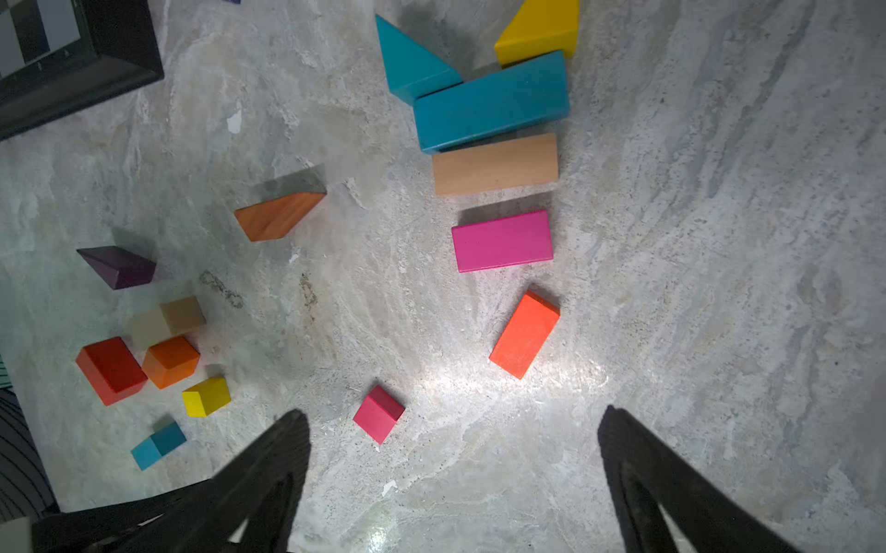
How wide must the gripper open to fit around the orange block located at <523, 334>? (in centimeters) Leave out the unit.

2.5

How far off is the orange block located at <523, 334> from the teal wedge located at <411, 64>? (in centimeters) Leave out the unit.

16.5

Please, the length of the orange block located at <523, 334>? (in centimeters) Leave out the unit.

5.1

